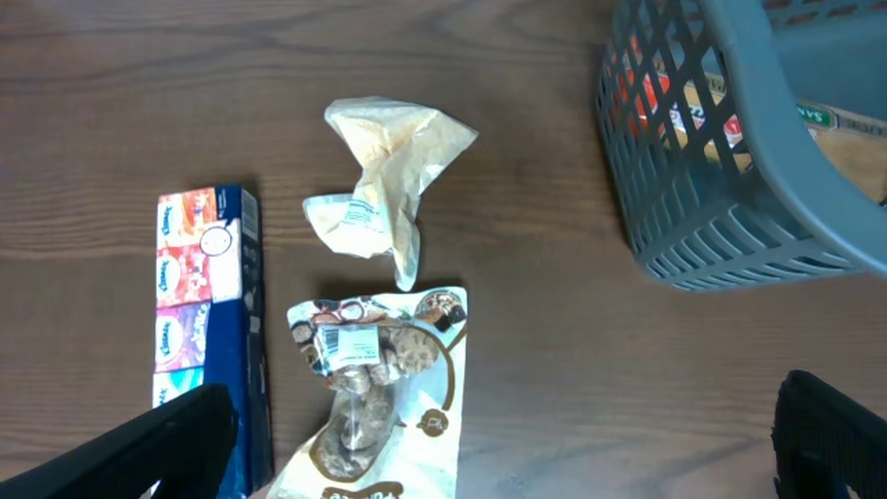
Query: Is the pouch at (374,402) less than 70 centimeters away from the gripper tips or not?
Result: yes
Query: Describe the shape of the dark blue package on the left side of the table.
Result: long rectangular box
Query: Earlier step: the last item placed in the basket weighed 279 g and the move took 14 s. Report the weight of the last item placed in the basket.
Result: 279 g
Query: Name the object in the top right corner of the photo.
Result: blue plastic basket
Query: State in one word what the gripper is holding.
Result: nothing
